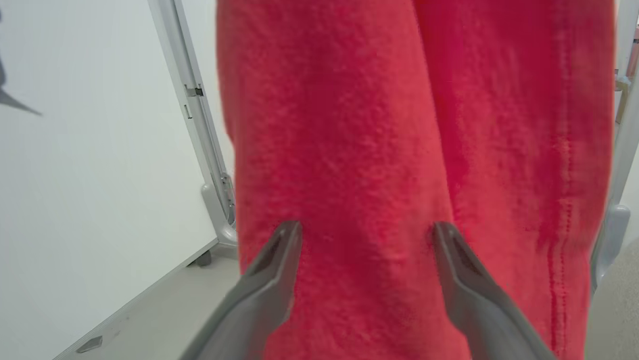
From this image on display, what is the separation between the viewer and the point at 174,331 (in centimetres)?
81.2

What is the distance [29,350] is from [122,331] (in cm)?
21.8

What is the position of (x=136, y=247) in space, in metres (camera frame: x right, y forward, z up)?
(-0.428, 0.809, -0.160)

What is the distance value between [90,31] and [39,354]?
636 mm

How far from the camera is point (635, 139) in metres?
0.56

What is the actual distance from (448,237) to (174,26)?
996 mm

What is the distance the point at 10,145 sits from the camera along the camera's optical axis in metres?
0.61

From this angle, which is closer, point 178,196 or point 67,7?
point 67,7

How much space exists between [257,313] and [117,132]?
2.664 ft

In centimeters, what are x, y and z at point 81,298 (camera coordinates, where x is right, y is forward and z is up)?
(-49.2, 71.0, -24.7)

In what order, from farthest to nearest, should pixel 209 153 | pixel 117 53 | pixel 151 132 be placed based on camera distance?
pixel 209 153 > pixel 151 132 > pixel 117 53

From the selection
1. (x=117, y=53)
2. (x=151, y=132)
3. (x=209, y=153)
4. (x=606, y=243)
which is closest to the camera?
(x=606, y=243)

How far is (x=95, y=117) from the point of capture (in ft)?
2.37

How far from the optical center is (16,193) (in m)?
0.62

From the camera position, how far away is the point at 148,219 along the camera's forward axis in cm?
83.3

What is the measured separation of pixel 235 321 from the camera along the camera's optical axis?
7.4cm

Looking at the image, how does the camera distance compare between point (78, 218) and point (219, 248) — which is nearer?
point (78, 218)

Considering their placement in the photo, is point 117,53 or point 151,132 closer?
point 117,53

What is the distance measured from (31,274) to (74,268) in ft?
0.23

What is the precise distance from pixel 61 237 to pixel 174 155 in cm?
29.9

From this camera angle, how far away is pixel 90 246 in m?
0.72

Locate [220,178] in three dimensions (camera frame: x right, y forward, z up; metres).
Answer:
(-0.303, 1.067, 0.000)

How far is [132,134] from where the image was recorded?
0.79 meters
